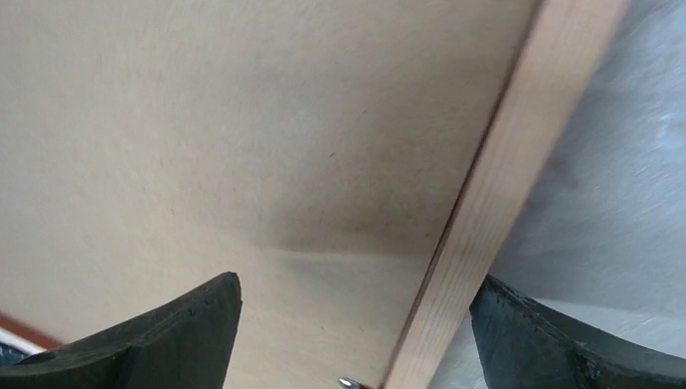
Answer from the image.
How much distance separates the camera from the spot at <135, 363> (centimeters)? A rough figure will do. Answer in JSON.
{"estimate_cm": 8}

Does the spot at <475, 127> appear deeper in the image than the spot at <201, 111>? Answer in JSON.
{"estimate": false}

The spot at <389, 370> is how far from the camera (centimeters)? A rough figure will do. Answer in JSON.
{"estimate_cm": 18}

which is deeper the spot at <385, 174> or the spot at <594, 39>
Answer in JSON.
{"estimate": "spot at <385, 174>"}

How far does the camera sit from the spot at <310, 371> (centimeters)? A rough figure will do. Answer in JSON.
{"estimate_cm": 21}

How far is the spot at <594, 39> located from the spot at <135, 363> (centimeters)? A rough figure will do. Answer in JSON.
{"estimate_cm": 12}

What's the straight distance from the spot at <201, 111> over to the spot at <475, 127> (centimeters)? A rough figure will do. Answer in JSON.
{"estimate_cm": 9}

